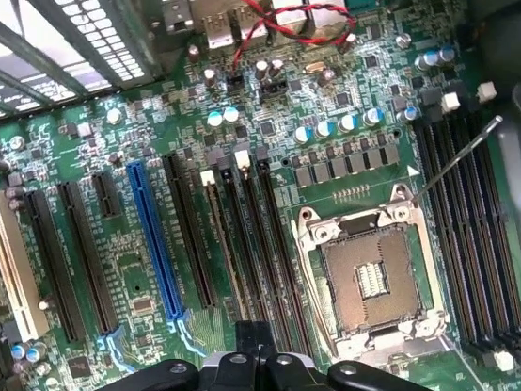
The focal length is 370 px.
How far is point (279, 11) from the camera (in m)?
0.181
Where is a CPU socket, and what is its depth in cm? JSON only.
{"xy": [371, 275], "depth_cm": 21.8}
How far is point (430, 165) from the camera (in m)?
0.208
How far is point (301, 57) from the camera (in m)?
0.210
